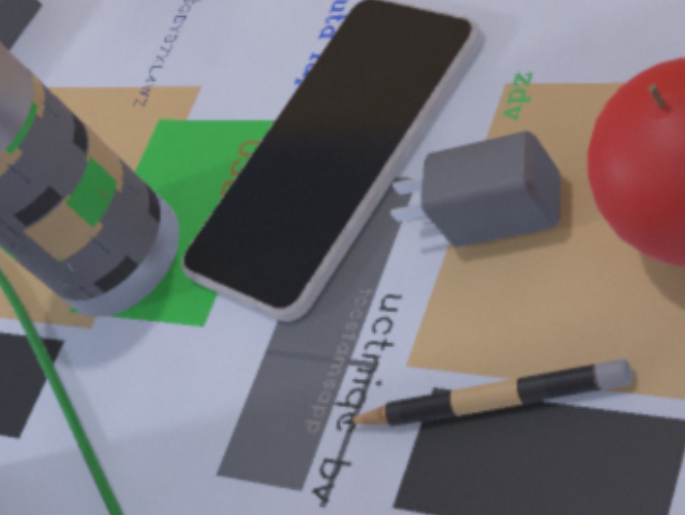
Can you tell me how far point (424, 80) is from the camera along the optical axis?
640 millimetres

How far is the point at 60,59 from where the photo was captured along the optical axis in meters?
0.790

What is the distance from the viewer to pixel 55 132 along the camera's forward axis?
60.7cm

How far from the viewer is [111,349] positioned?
0.659 m

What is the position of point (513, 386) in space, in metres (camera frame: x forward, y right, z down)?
(0.538, 0.060, 0.045)

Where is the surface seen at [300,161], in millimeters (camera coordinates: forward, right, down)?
(650, -18, -41)

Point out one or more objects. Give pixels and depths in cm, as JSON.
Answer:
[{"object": "bottle", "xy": [4, 151], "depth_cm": 58.9}, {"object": "charger", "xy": [486, 190], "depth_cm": 56.1}, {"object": "phone", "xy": [329, 155], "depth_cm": 64.4}]

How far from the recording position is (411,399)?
0.557m

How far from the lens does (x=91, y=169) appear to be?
0.625 metres

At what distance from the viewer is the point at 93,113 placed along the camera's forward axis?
2.467 feet

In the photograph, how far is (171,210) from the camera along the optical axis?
68.2 centimetres
